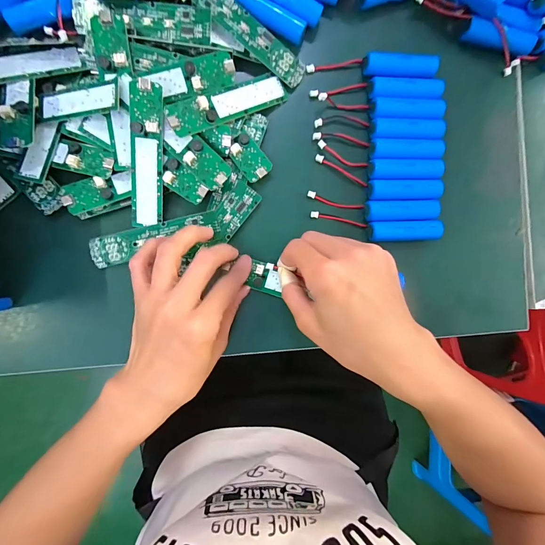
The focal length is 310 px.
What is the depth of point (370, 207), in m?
0.278
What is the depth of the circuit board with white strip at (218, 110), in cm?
26.6
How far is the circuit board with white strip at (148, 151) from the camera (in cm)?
25.6
